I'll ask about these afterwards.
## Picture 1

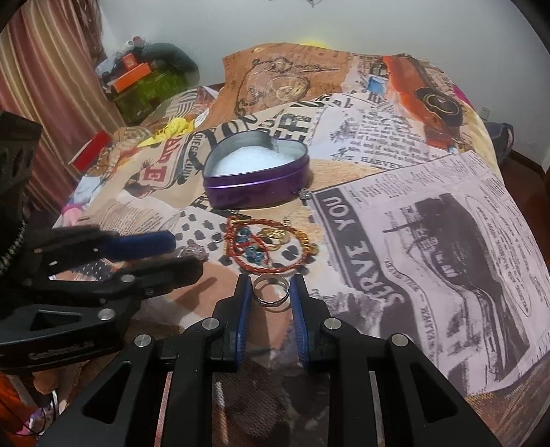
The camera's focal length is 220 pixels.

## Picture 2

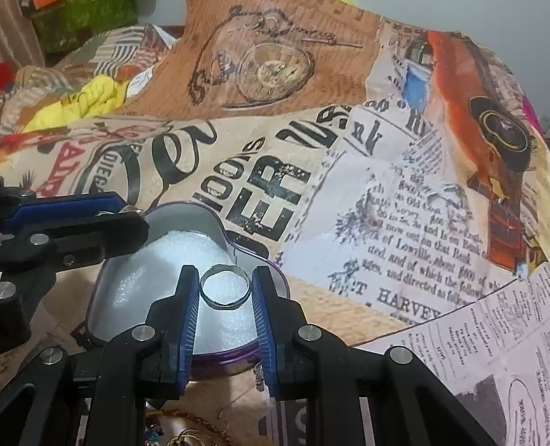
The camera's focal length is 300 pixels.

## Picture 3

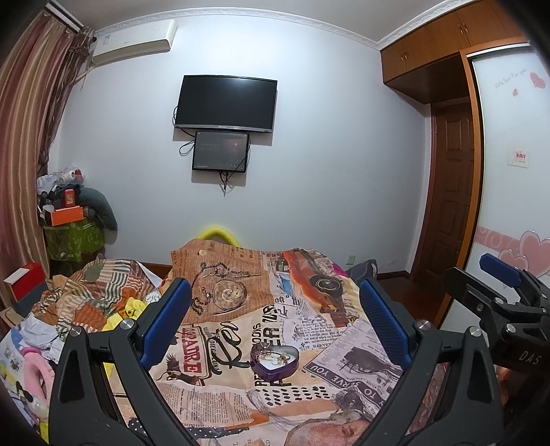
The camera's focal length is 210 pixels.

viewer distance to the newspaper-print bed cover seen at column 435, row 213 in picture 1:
0.158m
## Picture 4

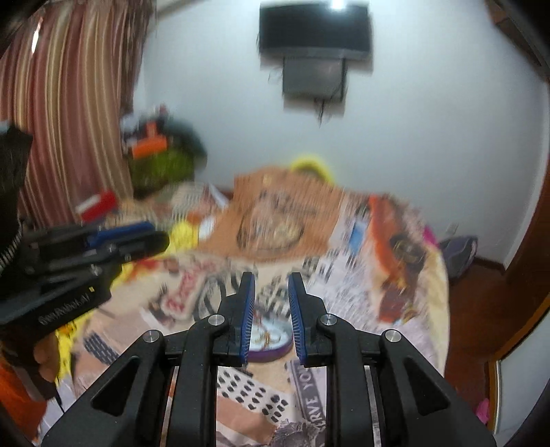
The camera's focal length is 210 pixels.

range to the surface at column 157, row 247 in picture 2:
0.167m
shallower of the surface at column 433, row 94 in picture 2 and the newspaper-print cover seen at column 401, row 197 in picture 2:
The newspaper-print cover seen at column 401, row 197 in picture 2
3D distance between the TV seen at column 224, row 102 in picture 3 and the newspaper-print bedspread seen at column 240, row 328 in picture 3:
1.458m
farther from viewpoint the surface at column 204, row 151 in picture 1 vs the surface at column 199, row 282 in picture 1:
The surface at column 204, row 151 in picture 1
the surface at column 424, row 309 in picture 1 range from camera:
0.098m
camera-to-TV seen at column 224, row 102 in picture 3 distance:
1.344m
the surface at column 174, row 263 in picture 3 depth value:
0.791m
